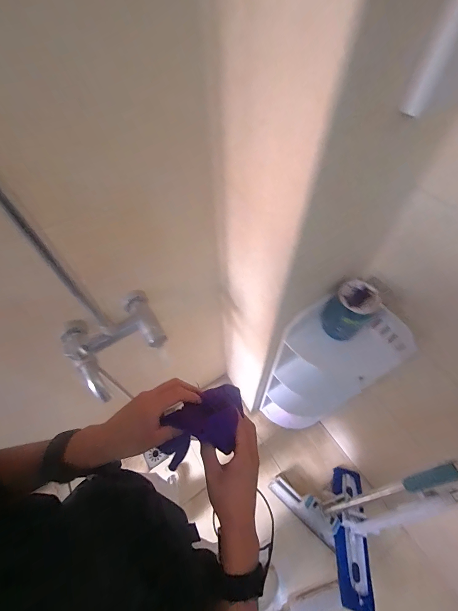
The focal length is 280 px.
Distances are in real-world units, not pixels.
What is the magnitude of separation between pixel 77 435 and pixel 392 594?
1.33m

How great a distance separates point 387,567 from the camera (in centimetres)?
105.3

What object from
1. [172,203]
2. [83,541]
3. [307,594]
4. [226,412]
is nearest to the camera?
[226,412]

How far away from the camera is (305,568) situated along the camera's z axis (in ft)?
3.34

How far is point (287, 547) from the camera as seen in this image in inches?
41.15

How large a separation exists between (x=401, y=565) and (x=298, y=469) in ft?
1.50

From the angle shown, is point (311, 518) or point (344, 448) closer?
point (311, 518)

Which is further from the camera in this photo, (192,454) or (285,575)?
(192,454)

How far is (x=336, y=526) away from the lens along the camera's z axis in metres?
1.02

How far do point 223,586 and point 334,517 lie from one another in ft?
2.96

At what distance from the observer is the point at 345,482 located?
1.18 meters

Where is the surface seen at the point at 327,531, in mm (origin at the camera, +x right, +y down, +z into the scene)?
(367, 844, 1028)

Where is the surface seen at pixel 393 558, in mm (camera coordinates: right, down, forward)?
(634, 977, 1062)

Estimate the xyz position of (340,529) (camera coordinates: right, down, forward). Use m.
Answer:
(0.423, 0.852, 1.048)

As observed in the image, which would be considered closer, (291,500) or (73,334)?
(73,334)

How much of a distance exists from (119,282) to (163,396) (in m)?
0.43

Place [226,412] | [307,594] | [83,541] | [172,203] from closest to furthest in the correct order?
[226,412] → [83,541] → [172,203] → [307,594]

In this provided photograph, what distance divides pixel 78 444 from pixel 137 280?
0.44m

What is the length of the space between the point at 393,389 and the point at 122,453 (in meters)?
0.71

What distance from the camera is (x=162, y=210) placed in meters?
0.59

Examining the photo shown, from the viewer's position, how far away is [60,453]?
354 millimetres

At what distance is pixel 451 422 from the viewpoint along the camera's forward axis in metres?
0.65

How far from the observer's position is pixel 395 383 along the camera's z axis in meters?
0.75
